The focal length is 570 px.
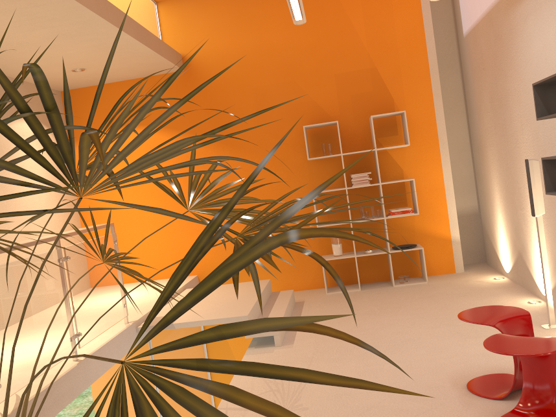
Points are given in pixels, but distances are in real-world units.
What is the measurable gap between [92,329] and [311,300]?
114 inches

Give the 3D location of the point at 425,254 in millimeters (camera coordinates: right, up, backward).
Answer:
(1795, -560, -7055)

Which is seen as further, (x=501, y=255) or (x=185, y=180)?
(x=185, y=180)

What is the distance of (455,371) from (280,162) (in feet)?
12.7

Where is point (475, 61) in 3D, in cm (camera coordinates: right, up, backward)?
(222, 165, -647)

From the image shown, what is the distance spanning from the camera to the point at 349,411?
3.45 m

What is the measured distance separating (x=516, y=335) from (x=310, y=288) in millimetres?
4023

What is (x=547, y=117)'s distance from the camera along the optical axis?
3885 millimetres

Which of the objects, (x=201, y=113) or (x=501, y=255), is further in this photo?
(x=201, y=113)

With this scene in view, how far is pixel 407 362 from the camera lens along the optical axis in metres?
4.15

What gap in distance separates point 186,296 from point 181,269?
113 mm

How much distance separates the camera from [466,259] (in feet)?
24.6

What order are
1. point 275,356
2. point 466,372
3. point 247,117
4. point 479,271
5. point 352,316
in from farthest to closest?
1. point 479,271
2. point 352,316
3. point 275,356
4. point 466,372
5. point 247,117

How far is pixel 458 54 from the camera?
734 cm

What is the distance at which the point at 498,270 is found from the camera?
22.3 ft

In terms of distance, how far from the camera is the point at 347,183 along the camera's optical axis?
7.09 metres

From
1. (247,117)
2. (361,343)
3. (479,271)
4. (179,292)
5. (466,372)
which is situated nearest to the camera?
(361,343)

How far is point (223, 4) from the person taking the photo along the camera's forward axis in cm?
711

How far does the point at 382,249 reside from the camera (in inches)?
34.1

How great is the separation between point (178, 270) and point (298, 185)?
6012 millimetres

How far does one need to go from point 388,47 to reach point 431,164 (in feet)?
4.94

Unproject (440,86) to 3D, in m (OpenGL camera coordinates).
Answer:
(1.94, 1.46, -6.91)

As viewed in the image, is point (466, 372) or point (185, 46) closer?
point (466, 372)
